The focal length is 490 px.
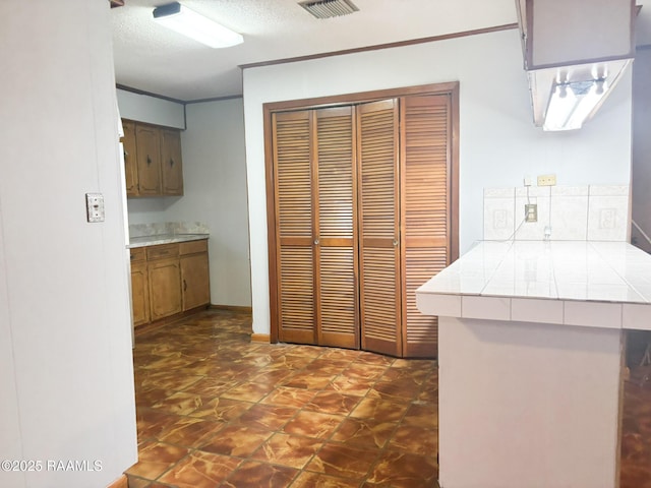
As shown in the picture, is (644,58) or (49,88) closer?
(49,88)

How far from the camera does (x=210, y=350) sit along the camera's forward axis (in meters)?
4.10

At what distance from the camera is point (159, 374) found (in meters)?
3.53

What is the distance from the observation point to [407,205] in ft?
11.8

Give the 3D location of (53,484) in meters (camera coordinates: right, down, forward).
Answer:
(-0.97, 0.86, 1.74)

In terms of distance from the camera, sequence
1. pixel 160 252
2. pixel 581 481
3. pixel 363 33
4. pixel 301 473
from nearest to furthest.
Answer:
1. pixel 581 481
2. pixel 301 473
3. pixel 363 33
4. pixel 160 252

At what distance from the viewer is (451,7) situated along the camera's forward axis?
9.55ft

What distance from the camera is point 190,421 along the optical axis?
8.93 ft

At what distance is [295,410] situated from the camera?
2816mm

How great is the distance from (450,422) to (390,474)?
46cm

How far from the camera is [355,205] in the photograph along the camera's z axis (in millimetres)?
3830

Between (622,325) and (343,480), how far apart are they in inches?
50.2

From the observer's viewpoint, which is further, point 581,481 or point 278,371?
point 278,371

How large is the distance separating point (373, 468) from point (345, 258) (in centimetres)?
194

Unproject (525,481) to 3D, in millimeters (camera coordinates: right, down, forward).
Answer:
(722, 858, 1763)

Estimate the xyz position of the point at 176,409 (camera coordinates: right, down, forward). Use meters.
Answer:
(-0.89, 0.98, 2.90)

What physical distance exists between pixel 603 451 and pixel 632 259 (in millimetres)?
1051

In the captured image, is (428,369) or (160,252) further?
(160,252)

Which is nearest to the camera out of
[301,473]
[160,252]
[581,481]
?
[581,481]

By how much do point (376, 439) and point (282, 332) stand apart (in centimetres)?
187

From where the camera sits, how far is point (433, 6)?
289 cm

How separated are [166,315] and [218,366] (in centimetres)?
154

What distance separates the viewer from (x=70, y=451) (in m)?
1.81
